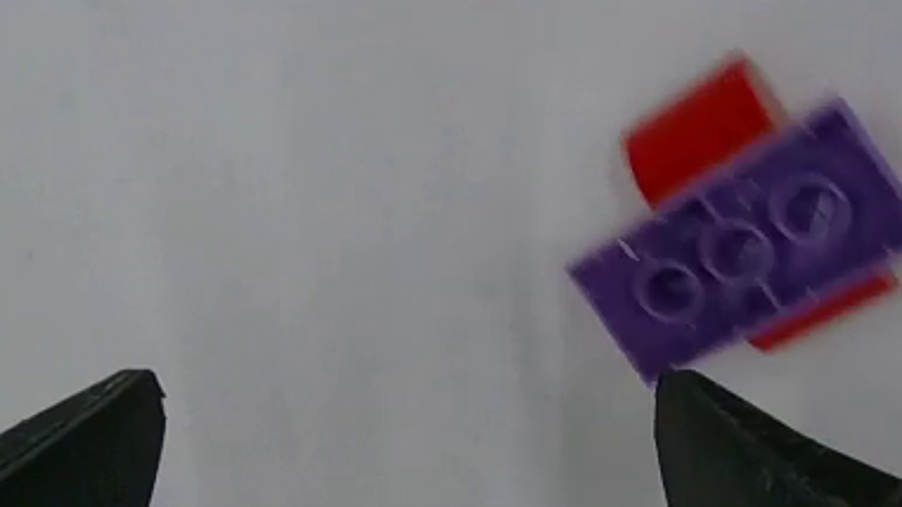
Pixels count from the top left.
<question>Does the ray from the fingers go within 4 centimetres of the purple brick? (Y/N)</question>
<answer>N</answer>
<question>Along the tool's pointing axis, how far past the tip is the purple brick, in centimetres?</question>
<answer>3.7 centimetres</answer>
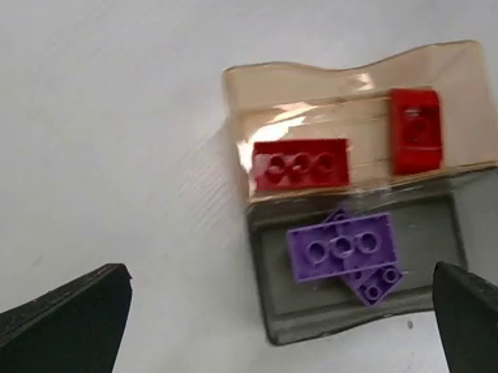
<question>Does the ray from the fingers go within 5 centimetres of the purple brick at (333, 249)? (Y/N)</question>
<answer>N</answer>
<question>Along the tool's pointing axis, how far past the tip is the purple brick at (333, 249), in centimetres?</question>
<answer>9.2 centimetres</answer>
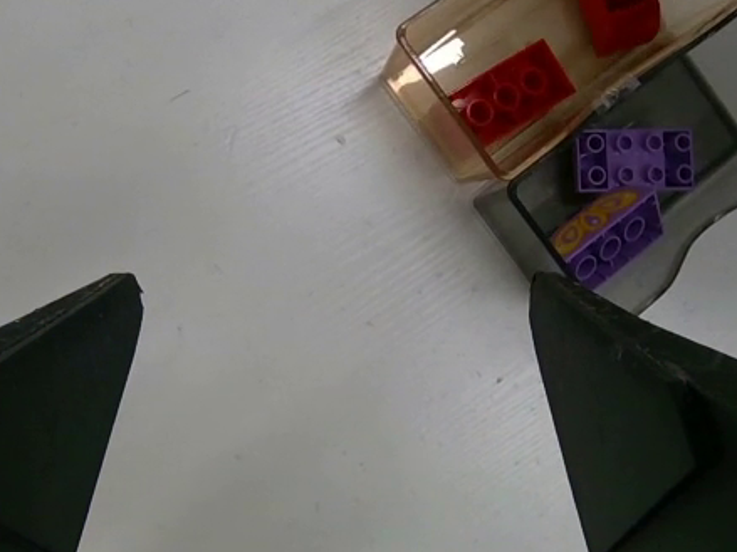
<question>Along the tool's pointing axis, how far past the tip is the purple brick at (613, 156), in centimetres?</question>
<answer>15.0 centimetres</answer>
